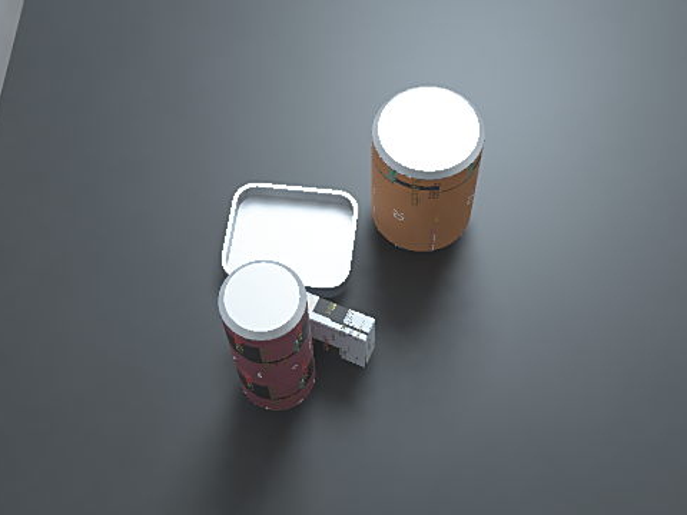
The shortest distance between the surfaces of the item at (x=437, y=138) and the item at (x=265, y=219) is 0.4in.
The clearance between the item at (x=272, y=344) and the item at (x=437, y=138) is 4.1in.
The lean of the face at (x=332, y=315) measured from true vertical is 90°.
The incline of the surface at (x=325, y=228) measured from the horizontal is 0°.
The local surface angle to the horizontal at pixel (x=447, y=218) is 90°.
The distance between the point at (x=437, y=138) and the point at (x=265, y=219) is 6.4in.
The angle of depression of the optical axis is 63°.
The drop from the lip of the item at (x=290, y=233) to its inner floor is 0.5in.
